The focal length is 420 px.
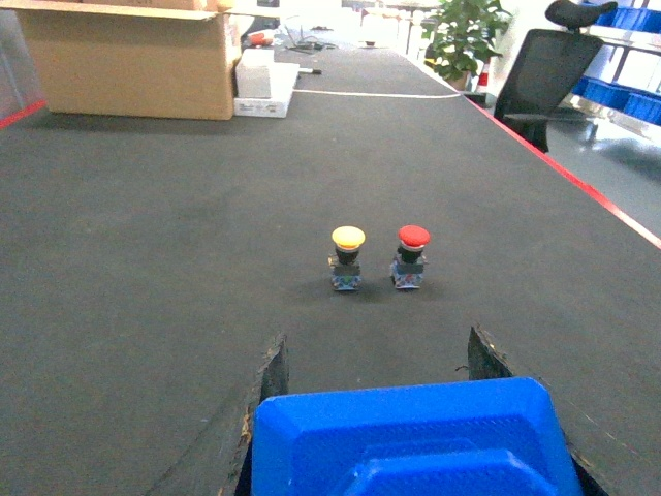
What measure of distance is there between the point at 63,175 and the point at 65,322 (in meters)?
0.441

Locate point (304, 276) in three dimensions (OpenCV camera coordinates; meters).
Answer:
(-0.047, 0.024, 0.556)

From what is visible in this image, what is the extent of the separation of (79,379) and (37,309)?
13.8cm

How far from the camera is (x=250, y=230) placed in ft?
2.123

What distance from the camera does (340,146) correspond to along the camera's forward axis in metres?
0.985

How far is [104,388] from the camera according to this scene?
399 millimetres

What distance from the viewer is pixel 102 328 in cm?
46.2

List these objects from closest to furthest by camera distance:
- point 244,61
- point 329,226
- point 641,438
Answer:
point 641,438 → point 329,226 → point 244,61

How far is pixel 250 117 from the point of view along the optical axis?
1.116 m

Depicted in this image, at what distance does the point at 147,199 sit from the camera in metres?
0.715

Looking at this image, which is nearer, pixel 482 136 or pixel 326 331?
pixel 326 331

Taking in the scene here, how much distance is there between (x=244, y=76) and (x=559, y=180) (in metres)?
0.804

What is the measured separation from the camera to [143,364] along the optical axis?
0.424 metres

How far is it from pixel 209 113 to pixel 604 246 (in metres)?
0.928

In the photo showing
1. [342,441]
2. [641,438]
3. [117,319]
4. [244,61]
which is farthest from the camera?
[244,61]

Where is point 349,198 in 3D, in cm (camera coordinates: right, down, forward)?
(1.8, -11.0, 76.5)

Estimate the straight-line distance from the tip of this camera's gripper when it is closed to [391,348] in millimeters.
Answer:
369

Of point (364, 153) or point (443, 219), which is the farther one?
point (364, 153)

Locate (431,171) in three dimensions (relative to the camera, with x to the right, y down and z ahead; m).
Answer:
(0.197, -0.190, 0.900)

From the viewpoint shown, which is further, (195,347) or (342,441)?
(195,347)

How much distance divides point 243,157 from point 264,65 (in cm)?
33.5

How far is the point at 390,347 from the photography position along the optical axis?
0.459 metres

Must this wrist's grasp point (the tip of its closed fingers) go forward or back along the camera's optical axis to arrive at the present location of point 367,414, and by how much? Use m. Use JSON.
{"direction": "back", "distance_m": 0.038}

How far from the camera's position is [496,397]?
0.235ft

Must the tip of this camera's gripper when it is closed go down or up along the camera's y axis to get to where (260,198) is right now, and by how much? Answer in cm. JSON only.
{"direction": "up", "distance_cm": 12.9}

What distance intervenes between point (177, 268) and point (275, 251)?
0.134 meters

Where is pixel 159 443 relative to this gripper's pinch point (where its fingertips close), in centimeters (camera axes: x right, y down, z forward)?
(-16.3, 13.7, 25.7)
